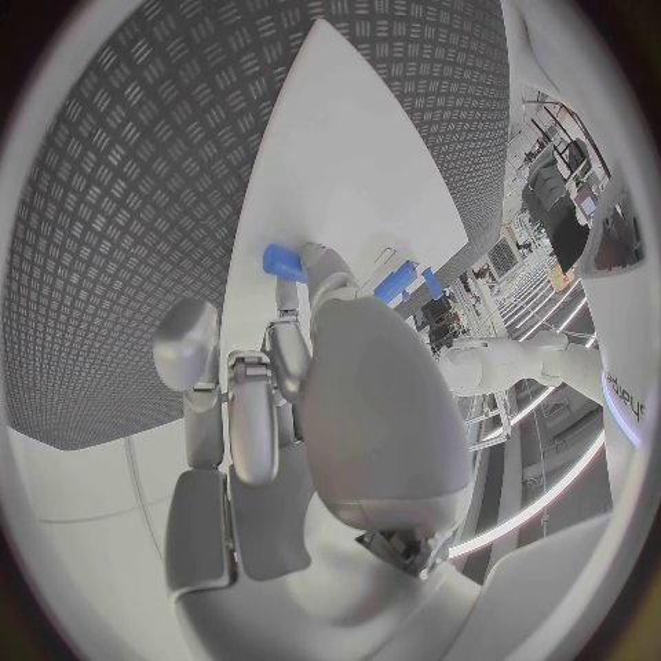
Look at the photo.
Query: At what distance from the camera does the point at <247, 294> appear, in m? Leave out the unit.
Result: 0.129
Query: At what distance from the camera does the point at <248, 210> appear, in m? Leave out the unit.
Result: 0.078
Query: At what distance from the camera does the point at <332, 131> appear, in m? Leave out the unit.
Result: 0.064
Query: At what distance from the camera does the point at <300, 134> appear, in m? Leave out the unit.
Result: 0.060
